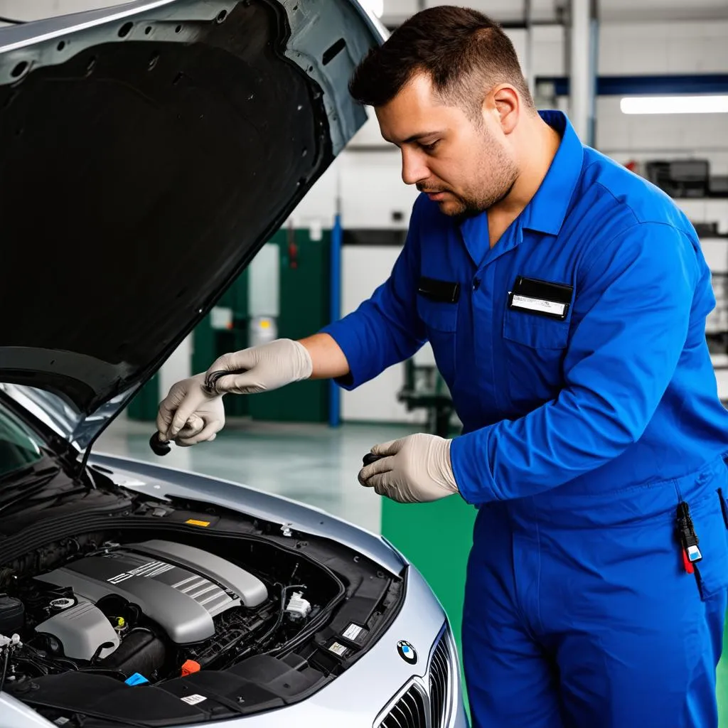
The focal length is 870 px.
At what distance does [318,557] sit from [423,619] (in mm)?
285

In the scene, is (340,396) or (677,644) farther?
(340,396)

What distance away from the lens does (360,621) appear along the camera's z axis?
5.43 feet

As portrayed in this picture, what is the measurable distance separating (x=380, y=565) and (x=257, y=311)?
573cm

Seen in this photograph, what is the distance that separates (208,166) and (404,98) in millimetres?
467

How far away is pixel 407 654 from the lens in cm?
161

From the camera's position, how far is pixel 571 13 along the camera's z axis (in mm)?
7062

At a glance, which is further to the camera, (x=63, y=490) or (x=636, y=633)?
(x=63, y=490)

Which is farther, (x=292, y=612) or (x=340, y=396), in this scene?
(x=340, y=396)

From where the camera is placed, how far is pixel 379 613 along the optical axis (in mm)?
1714

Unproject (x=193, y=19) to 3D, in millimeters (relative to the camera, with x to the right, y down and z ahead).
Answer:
(-261, -527, 1327)

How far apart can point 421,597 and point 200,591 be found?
0.46 m

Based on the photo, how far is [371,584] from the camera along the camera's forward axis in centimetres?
183

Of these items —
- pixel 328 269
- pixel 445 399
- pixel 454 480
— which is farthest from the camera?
pixel 328 269

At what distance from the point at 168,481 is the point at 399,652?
37.3 inches

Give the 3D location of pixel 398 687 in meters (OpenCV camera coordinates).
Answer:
(0.06, 0.56, 1.50)

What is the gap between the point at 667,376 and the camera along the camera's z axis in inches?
56.9

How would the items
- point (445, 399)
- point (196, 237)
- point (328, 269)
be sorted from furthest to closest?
point (328, 269) → point (445, 399) → point (196, 237)

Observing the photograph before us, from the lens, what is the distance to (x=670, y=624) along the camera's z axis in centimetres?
155

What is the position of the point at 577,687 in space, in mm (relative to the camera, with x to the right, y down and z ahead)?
(400, 606, 1624)

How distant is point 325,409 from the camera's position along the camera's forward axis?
7.60 m

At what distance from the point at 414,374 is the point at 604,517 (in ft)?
16.4

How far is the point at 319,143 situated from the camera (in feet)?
6.15
